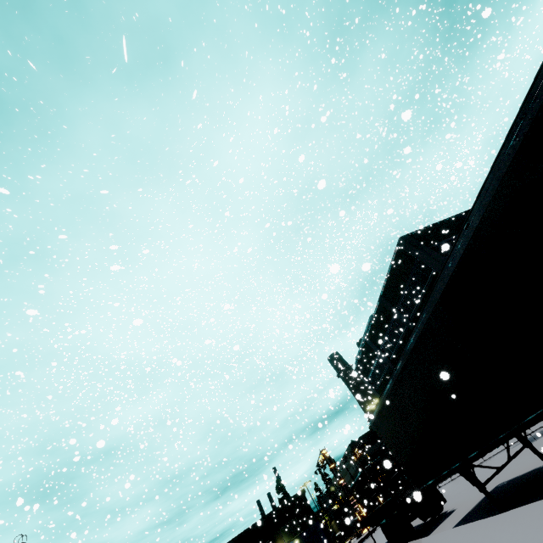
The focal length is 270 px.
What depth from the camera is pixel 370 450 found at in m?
54.7

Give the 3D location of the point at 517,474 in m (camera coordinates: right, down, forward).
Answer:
(8.71, 7.21, 9.63)

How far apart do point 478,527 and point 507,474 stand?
7519 millimetres

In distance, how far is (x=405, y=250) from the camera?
2600 cm

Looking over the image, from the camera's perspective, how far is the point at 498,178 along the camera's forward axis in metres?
4.42

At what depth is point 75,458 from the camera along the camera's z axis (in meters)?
7.49

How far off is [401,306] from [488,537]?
26751mm

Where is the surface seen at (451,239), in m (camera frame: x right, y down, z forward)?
(17.30, -3.05, 26.05)

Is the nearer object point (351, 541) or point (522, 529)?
point (522, 529)

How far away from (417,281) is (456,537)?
76.5ft

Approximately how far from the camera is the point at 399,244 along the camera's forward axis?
26.5 meters

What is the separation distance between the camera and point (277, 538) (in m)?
53.3

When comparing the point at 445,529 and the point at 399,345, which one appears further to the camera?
the point at 399,345

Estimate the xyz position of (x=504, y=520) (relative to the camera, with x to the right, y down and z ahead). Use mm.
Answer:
(4225, 4518, 4926)

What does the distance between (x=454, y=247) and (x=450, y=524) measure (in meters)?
11.5

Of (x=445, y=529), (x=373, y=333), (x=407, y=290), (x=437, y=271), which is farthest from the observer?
(x=373, y=333)

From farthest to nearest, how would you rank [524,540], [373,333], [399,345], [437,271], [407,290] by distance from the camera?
[373,333], [399,345], [407,290], [437,271], [524,540]

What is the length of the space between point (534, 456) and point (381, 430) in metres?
5.42

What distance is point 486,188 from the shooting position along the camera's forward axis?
184 inches

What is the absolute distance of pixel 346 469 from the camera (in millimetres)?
61438

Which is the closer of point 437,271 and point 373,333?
point 437,271

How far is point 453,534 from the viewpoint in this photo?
6.38 m

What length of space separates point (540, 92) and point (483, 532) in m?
7.51
